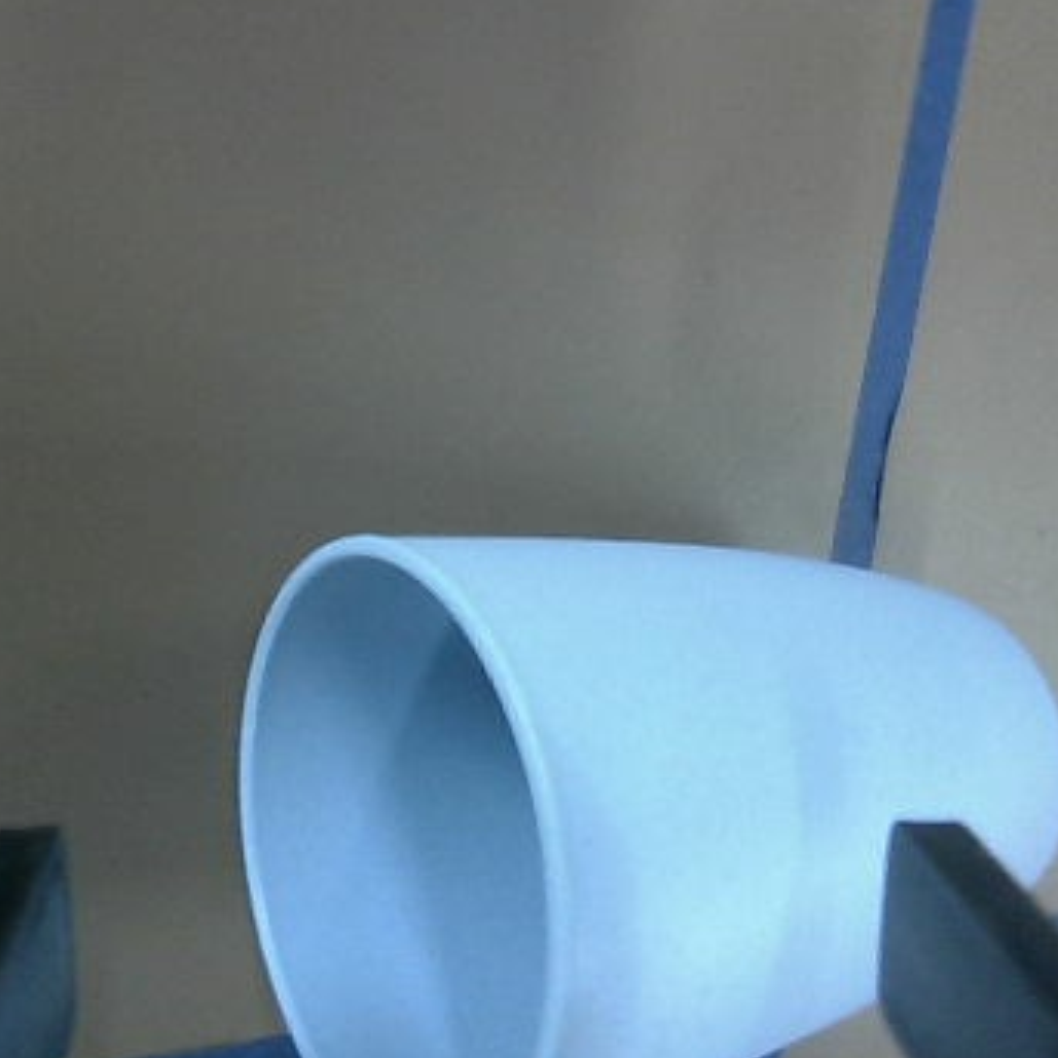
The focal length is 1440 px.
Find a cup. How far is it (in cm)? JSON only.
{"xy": [575, 791], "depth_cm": 15.5}
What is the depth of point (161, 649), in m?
0.21
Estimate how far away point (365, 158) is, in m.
0.21
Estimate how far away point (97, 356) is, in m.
0.20
